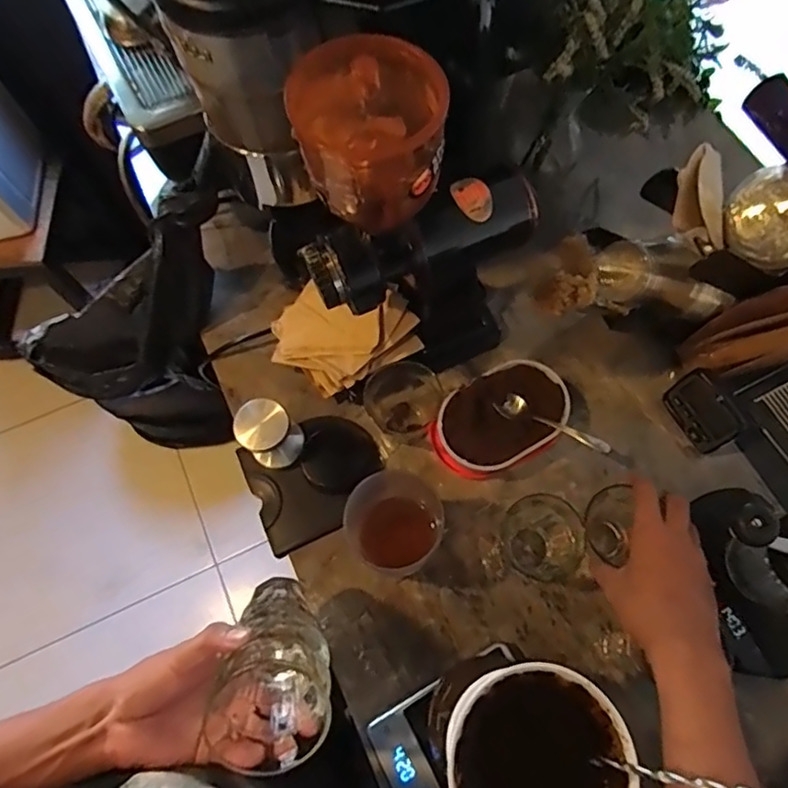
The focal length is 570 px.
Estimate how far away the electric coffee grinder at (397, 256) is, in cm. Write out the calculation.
Endpoints: (311, 279), (538, 211)
Physical span ≈ 24.6 cm
Span in pixels = √((538 − 311)² + (279 − 211)²) = 237 px
Distance from the camera = focal length × physical span / span in pixels = 570 × 24.6 / 237 = 59.2 cm
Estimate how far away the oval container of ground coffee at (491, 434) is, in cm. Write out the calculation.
Endpoints: (435, 454), (564, 382)
Physical span ≈ 16.3 cm
Span in pixels = √((564 − 435)² + (454 − 382)²) = 148 px
Distance from the camera = focal length × physical span / span in pixels = 570 × 16.3 / 148 = 62.8 cm
